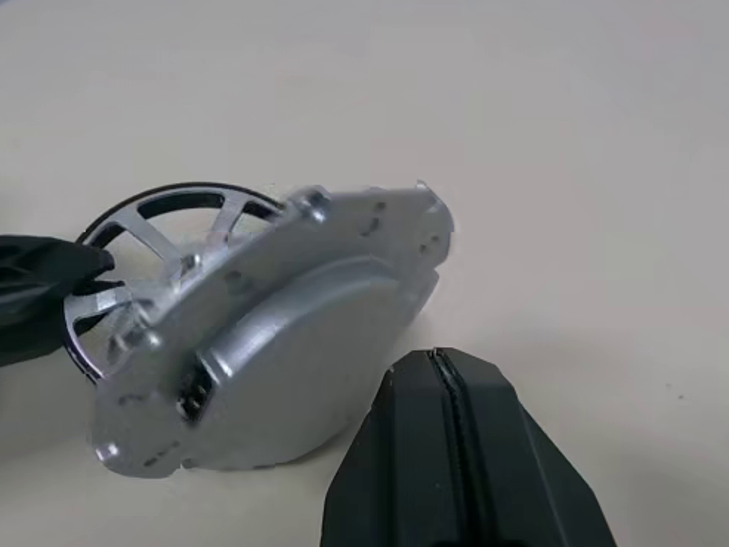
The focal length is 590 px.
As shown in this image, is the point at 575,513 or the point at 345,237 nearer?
the point at 575,513

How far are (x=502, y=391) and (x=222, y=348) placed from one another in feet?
0.161

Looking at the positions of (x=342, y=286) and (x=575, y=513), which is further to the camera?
(x=342, y=286)

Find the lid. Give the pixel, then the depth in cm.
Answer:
[275, 336], 9.9 cm

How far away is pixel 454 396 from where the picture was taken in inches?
2.89

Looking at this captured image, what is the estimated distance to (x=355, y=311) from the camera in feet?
0.353

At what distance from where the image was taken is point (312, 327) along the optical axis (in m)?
0.103

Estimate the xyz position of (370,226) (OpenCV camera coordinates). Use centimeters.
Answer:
(0.1, -0.8, 10.4)

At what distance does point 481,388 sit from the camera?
74mm

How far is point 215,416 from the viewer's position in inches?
4.14

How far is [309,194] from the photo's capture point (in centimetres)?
9.5

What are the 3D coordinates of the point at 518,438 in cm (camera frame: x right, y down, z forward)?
(1.8, 1.9, 6.7)

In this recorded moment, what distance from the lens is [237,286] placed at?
0.309 feet

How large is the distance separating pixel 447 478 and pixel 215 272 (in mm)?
48

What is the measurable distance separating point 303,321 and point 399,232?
2.6 cm

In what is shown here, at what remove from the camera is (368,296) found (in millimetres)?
108

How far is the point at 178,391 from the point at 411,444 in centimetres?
5.6
